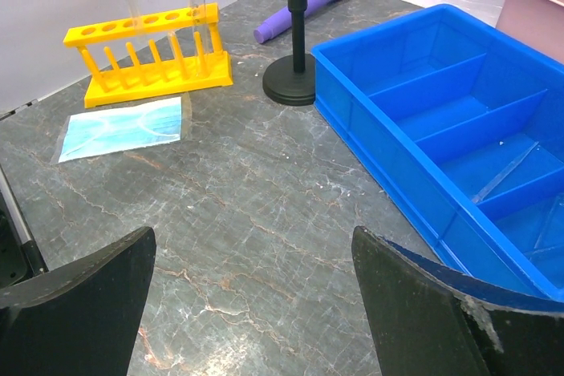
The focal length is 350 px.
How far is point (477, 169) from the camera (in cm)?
37.4
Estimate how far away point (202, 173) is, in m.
0.43
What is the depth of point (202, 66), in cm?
51.9
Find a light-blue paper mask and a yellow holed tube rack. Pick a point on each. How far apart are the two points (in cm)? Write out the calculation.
Light-blue paper mask: pixel (106, 131), depth ≈ 49.9 cm
Yellow holed tube rack: pixel (200, 71), depth ≈ 53.3 cm
Offset in the image plane ≈ 16.3 cm
Depth offset = 53.3 - 49.9 = 3.4 cm
Distance = sqrt(offset in the image plane^2 + depth offset^2) = sqrt(16.3^2 + 3.4^2) = 16.7 cm
